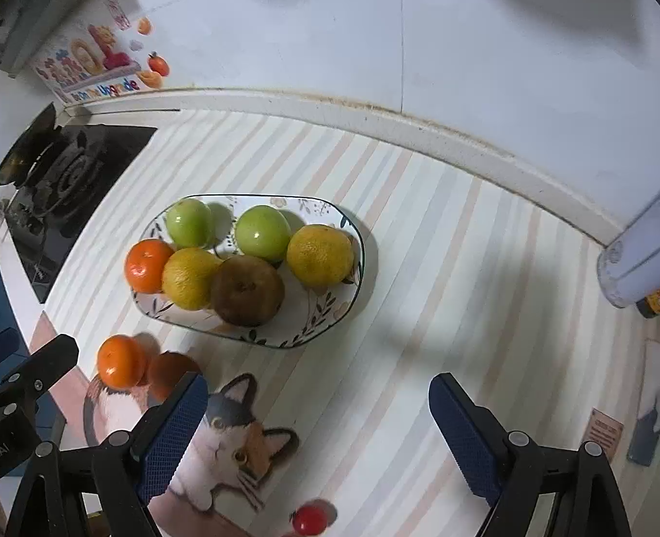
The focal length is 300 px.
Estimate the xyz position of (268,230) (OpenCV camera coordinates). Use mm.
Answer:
(-56, -35, 272)

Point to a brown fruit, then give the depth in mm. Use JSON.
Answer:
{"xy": [247, 290], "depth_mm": 238}

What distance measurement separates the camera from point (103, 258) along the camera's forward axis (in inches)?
14.34

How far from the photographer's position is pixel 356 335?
0.906 ft

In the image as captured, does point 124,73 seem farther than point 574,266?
Yes

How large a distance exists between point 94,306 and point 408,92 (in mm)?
500

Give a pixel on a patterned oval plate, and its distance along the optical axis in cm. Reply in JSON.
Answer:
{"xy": [319, 332], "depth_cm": 25.2}

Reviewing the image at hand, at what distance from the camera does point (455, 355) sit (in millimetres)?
256

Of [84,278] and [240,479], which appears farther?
[84,278]

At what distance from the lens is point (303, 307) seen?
0.28 m

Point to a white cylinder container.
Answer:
(658, 235)

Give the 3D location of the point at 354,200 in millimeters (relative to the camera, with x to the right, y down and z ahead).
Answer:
(28, -77, 337)

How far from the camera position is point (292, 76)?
0.35 m

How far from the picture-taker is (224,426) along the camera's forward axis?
253 millimetres

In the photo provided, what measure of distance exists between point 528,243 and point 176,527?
1.685 feet

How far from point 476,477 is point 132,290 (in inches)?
14.18

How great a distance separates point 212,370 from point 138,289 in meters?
0.12

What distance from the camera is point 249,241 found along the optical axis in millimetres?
274

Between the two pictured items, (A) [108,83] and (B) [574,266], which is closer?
(B) [574,266]

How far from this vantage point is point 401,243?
1.012ft
